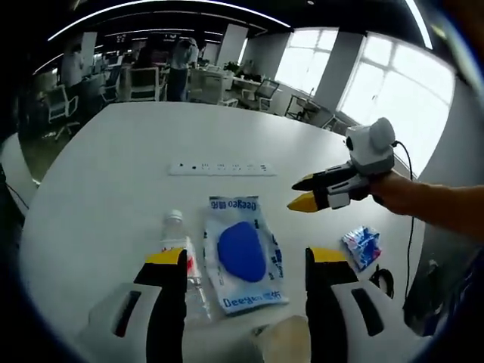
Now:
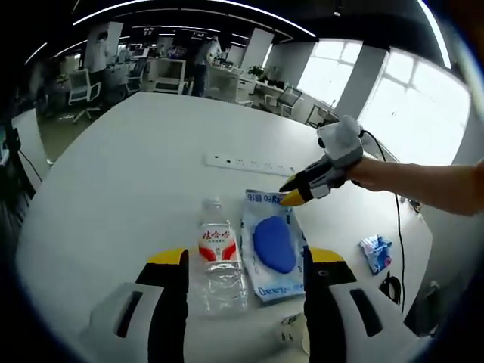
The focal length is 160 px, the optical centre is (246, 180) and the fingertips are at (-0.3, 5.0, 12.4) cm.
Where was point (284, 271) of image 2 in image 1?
[253, 280]
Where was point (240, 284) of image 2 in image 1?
[199, 299]
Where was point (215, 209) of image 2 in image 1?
[173, 223]
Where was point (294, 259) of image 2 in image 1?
[264, 266]
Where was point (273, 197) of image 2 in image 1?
[238, 202]
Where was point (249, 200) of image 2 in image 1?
[213, 208]
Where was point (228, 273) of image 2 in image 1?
[189, 287]
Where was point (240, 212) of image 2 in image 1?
[203, 222]
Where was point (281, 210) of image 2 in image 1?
[249, 215]
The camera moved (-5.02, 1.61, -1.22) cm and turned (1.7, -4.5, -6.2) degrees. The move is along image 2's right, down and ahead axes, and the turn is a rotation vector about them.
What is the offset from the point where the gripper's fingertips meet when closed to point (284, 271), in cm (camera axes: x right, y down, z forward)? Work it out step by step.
Match in image 1: (253, 280)
Lens distortion: too large to triangulate
Depth ≈ 21.3 cm
Right of the camera ≈ 5.8 cm
Down from the camera ≈ 14.1 cm
From the fingertips = (right, down, depth) - fingertips = (5.8, 14.1, 21.3) - (-0.3, 5.0, 12.4) = (6.1, 9.1, 8.9) cm
Would the fingertips close on that exact spot? no
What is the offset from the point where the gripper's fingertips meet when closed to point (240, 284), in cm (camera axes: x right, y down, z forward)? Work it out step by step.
Match in image 1: (199, 299)
Lens distortion: too large to triangulate
Depth ≈ 15.6 cm
Right of the camera ≈ -0.7 cm
Down from the camera ≈ 12.0 cm
From the fingertips = (right, down, depth) - fingertips = (-0.7, 12.0, 15.6) - (-0.3, 5.0, 12.4) = (-0.4, 7.0, 3.2) cm
Would the fingertips close on that exact spot? no
